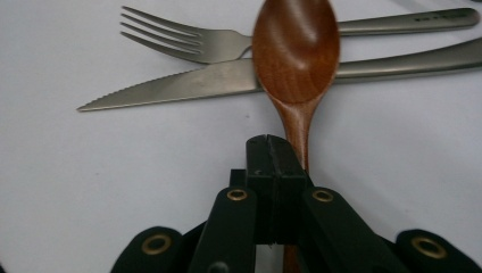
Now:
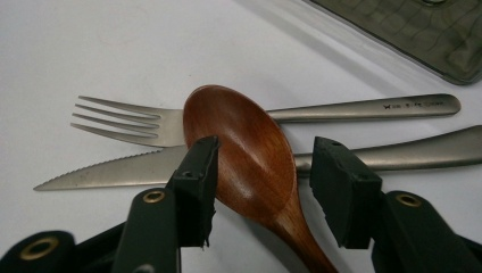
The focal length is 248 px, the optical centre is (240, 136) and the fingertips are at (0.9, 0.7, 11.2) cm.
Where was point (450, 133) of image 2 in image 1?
[467, 42]
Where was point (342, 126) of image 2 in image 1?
[378, 39]
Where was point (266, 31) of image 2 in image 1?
out of view
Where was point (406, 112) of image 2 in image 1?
[434, 24]
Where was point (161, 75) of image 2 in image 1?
out of view
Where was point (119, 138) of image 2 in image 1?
[166, 51]
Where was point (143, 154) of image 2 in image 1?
[189, 70]
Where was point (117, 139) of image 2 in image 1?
[164, 52]
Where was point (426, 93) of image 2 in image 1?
[450, 8]
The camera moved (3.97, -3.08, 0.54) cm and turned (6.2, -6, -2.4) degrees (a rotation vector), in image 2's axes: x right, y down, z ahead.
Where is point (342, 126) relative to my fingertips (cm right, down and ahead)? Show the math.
Same point in image 1: (378, 39)
Lens distortion: small
Without the rotation = (378, 39) rotated by (-6.2, 6, 2.4) degrees = (412, 70)
Parallax in x = 412 − 342 = 70 px
Pixels from centre = 412 − 240 = 172 px
Depth = (focal length × move right − pixels from centre × move ahead) / parallax = (248 × 3.97 − 172 × 0.54) / 70 = (984.56 − 92.88) / 70 = 891.68 / 70 = 12.7 cm
Right of the camera = (x − centre x) × depth / focal length = (342 − 240) × 12.7 / 248 = 5.2 cm
Down from the camera = (y − centre y) × depth / focal length = (126 − 136) × 12.7 / 248 = -0.5 cm
Offset = (right, down, depth) − fingertips = (5.2, -0.5, 12.7) − (0.9, 0.7, 11.2) = (4.3, -1.2, 1.5) cm
Between the fingers? no
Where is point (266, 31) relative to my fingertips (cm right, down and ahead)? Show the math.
Same point in image 1: out of view, so can't triangulate
Depth by eye ≈ 16.3 cm
Right of the camera = (x − centre x) × depth / focal length = (266 − 240) × 16.3 / 248 = 1.7 cm
Down from the camera = (y − centre y) × depth / focal length = (31 − 136) × 16.3 / 248 = -6.9 cm
Offset = (right, down, depth) − fingertips = (1.7, -6.9, 16.3) − (0.9, 0.7, 11.2) = (0.8, -7.6, 5.1) cm
Between the fingers? no
